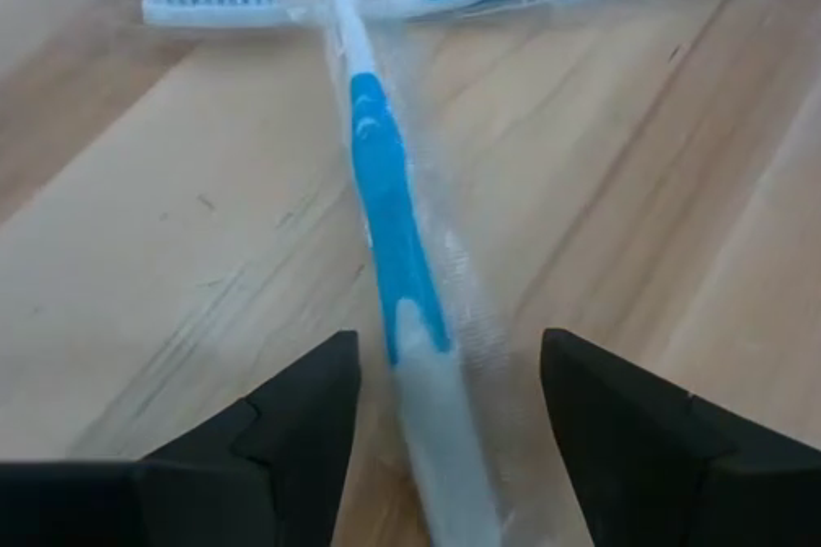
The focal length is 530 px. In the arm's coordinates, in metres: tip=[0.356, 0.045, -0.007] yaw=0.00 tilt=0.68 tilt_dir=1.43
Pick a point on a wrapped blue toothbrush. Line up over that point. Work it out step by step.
Wrapped blue toothbrush: pixel (391, 220)
Spot straight below the gripper: (456, 350)
Gap right in the image ≈ -0.015 m
Gap up in the image ≈ 0.025 m
Image right, in the arm's axes = (cos(yaw), sin(yaw)) = (cos(0.00), sin(0.00)) = (1.000, 0.000)
Image up, in the arm's axes = (-sin(yaw), cos(yaw)) = (0.000, 1.000)
Move = gap right * image right + gap up * image up = -0.015 * (1.000, 0.000) + 0.025 * (0.000, 1.000) = (-0.015, 0.025) m
Goal = tip + move = (0.356, 0.045) + (-0.015, 0.025) = (0.341, 0.070) m
Length of the move = sqrt((-0.015)^2 + 0.025^2) = 0.029 m
Lined up to begin with (within 0.02 m)? 0.029 >= 0.02, so no
